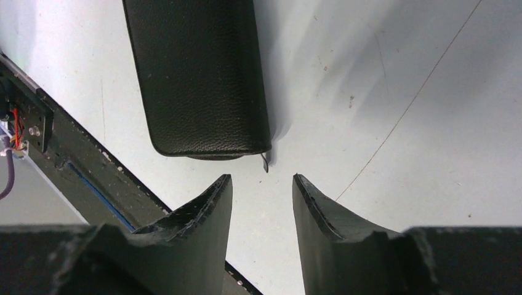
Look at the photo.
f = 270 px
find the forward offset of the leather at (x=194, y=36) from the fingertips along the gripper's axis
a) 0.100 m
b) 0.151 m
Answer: a)
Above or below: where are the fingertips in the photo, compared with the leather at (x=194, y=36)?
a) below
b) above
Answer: a)
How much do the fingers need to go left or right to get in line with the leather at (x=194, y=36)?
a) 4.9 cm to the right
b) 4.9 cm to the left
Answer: b)
